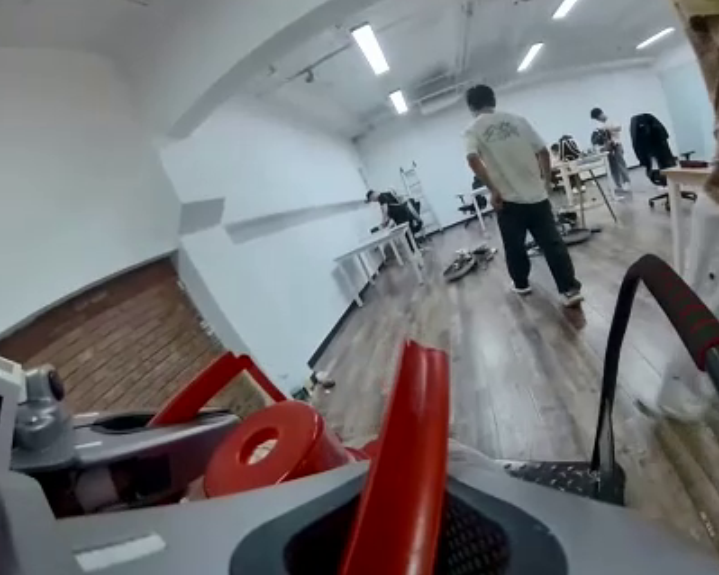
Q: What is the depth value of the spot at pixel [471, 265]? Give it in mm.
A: 2936 mm or so.
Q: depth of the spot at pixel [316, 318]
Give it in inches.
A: About 113.7 in.
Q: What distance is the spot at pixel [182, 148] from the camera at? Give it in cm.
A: About 161.4 cm from the camera.
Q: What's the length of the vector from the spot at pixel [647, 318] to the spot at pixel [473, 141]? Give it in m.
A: Best guess: 1.454 m.
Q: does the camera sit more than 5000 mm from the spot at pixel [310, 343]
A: no
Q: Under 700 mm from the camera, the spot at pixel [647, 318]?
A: no
